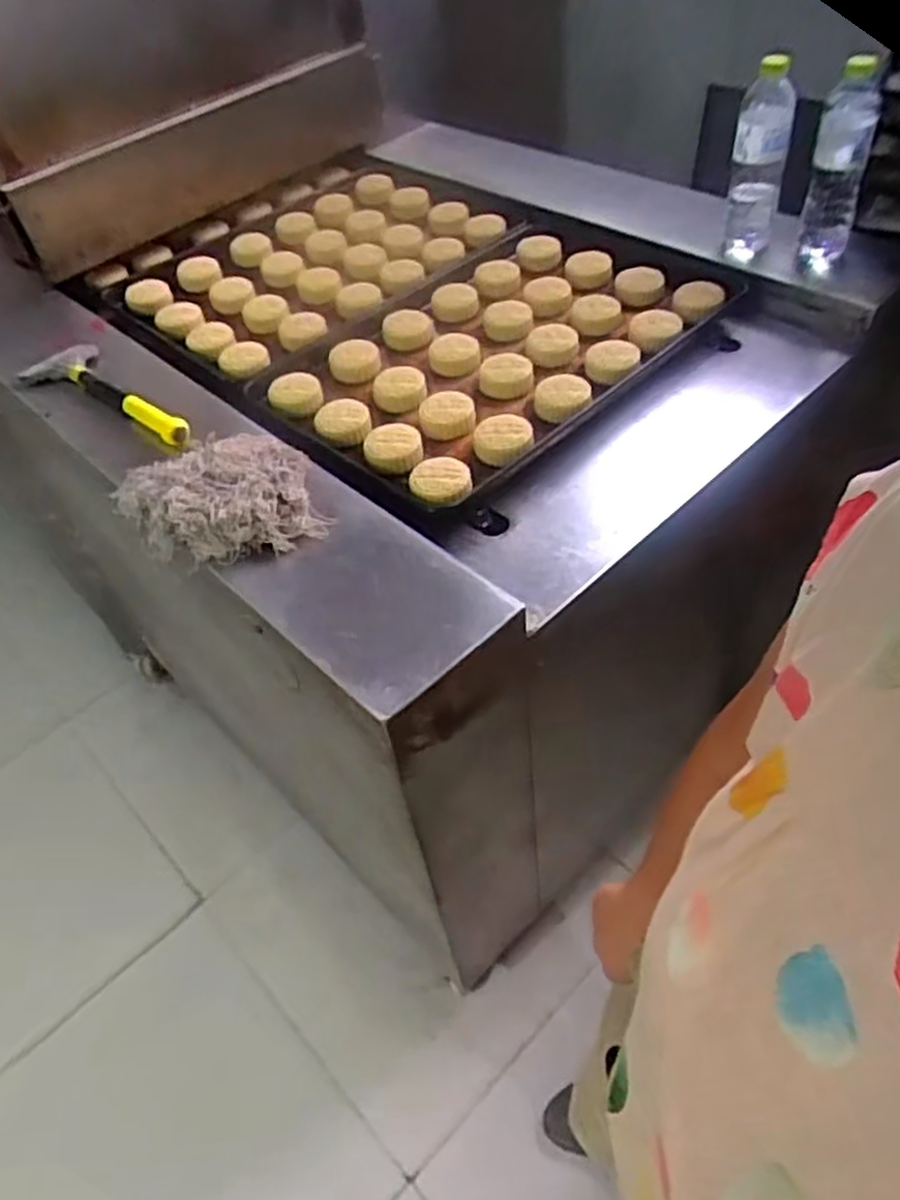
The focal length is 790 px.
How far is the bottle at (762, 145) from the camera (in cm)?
108.1
